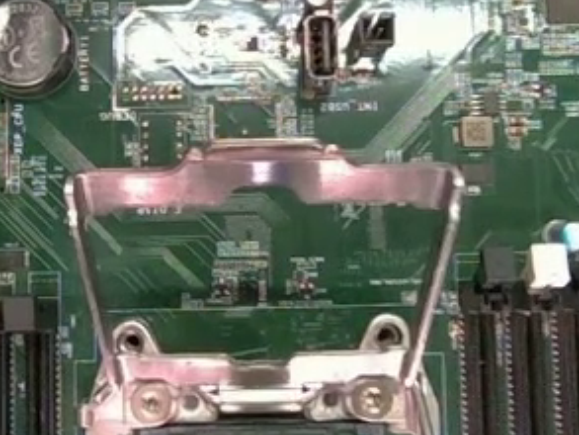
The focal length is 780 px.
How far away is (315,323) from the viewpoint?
0.171 metres

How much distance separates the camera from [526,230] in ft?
0.578

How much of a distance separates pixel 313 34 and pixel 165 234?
53 millimetres

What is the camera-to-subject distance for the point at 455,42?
0.179m

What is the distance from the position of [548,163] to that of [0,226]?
122mm

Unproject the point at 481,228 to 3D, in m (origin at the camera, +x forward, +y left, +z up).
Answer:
(0.175, -0.042, -0.002)

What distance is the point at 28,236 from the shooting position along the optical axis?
0.556 feet

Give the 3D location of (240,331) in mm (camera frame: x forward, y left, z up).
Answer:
(170, 11, -25)

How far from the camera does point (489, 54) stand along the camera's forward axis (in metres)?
0.179

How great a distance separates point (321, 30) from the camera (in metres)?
0.165

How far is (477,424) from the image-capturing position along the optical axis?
169mm

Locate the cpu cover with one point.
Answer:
(267, 174)

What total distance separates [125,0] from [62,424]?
0.095 metres

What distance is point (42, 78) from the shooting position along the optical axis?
168 millimetres

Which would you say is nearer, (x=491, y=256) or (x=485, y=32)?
(x=491, y=256)

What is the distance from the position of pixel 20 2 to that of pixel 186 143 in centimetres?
4.8
